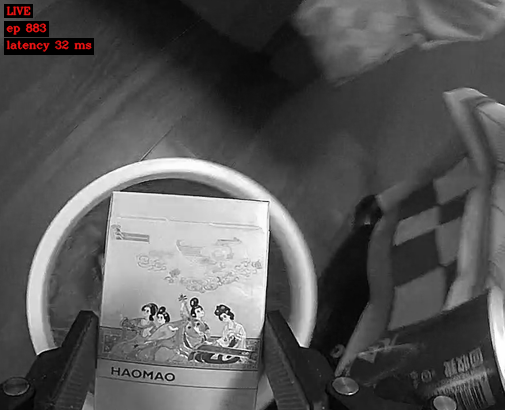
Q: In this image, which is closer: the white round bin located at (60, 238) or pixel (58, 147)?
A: The white round bin located at (60, 238).
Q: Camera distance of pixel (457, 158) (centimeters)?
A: Approx. 54.4 cm.
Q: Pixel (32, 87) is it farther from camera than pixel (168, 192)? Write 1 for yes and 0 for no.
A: 1
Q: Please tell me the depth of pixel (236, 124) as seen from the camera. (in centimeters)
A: Approx. 63.7 cm.
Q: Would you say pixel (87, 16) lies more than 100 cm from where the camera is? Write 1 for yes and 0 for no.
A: 0
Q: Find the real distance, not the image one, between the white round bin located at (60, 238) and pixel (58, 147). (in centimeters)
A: Approx. 32.9 cm.
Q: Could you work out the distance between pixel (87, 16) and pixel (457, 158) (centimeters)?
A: Approx. 72.3 cm.
